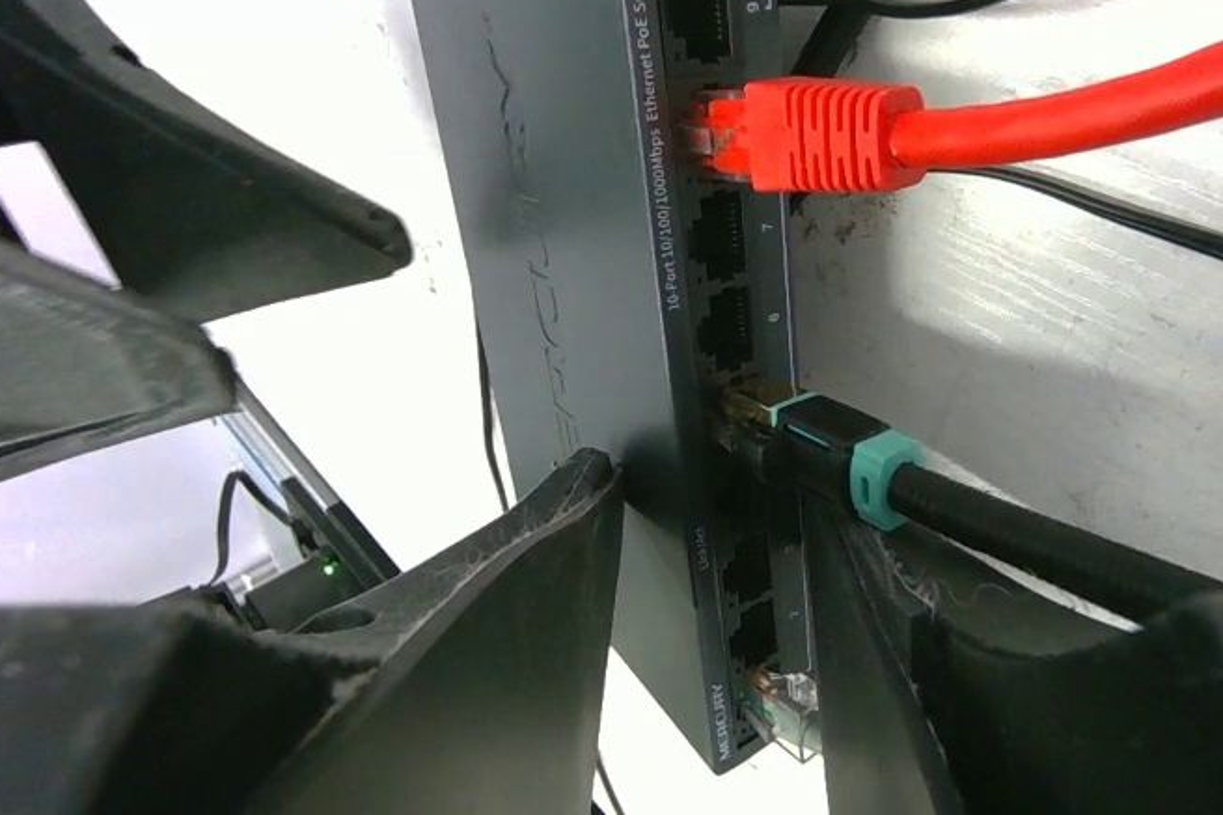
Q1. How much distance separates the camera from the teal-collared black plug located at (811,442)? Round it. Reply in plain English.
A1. About 11 cm from the camera.

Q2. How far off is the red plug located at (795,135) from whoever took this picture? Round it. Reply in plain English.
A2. I'd estimate 10 cm.

